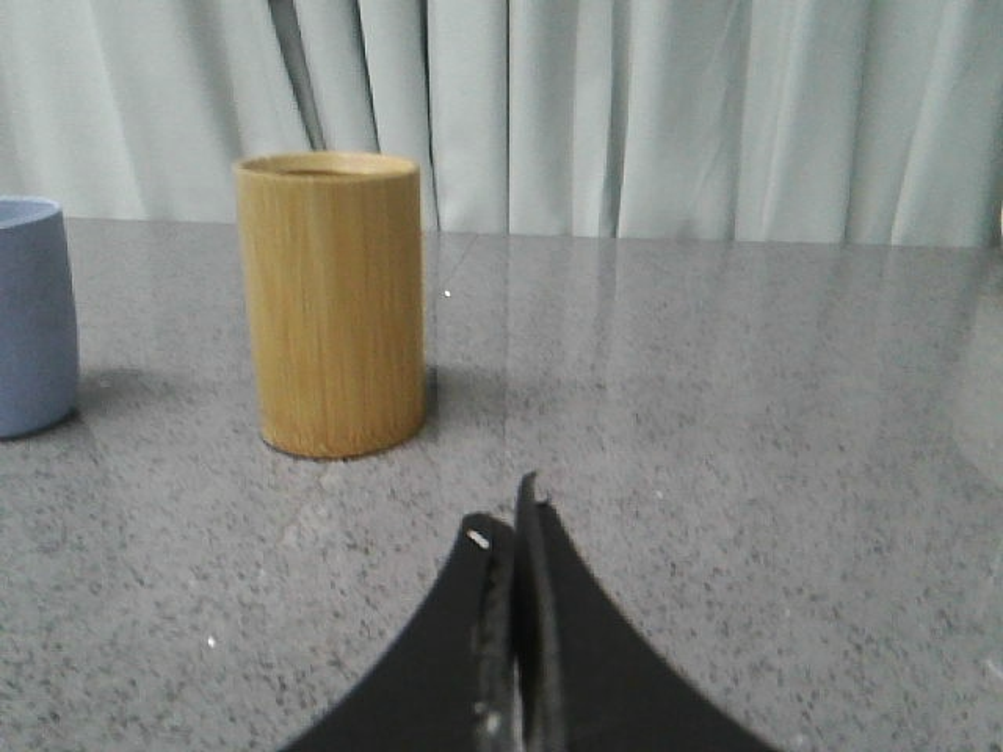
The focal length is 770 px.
The vertical direction in the picture that takes the blue cup to the bamboo holder at (329, 218) is up.
Since the blue cup won't move, the bamboo holder at (329, 218) must go to the left in the image to meet it.
